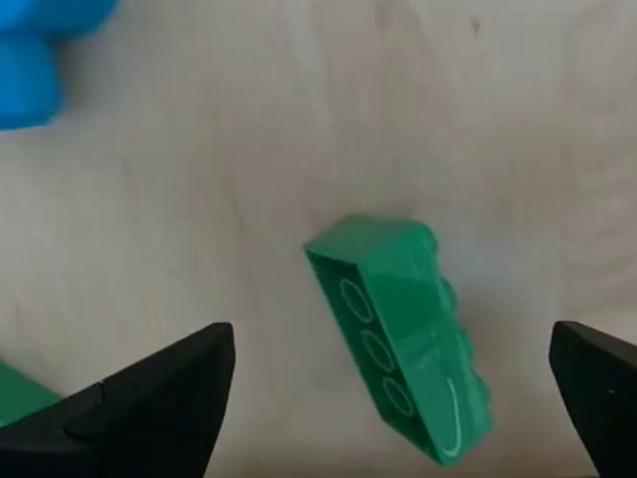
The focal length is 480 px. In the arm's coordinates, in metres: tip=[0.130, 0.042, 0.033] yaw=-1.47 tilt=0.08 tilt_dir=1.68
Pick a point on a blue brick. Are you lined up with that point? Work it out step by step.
Blue brick: at (2, 45)
Spot straight below the gripper: (391, 324)
Gap right in the image ≈ -0.085 m
Gap up in the image ≈ 0.063 m
Image right, in the arm's axes = (cos(yaw), sin(yaw)) = (cos(-1.47), sin(-1.47)) = (0.101, -0.995)
Image up, in the arm's axes = (-sin(yaw), cos(yaw)) = (0.995, 0.101)
Move = gap right × image right + gap up × image up = -0.085 × (0.101, -0.995) + 0.063 × (0.995, 0.101) = (0.054, 0.091) m
Target = tip + move = (0.130, 0.042) + (0.054, 0.091) = (0.184, 0.133) m
Distance to move = √(0.054² + 0.091²) = 0.106 m
Lined up (within 0.02 m)? 0.106 ≥ 0.02, so no
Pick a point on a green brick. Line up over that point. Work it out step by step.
Green brick: at (402, 333)
Spot straight below the gripper: (391, 324)
Gap right in the image ≈ 0.003 m
Gap up in the image ≈ -0.002 m
Image right, in the arm's axes = (cos(yaw), sin(yaw)) = (cos(-1.47), sin(-1.47)) = (0.101, -0.995)
Image up, in the arm's axes = (-sin(yaw), cos(yaw)) = (0.995, 0.101)
Move = gap right × image right + gap up × image up = 0.003 × (0.101, -0.995) + (-0.002) × (0.995, 0.101) = (-0.002, -0.003) m
Target = tip + move = (0.130, 0.042) + (-0.002, -0.003) = (0.128, 0.039) m
Distance to move = √((-0.002)² + (-0.003)²) = 0.004 m
Lined up before moving (within 0.02 m)? 0.004 < 0.02, so yes
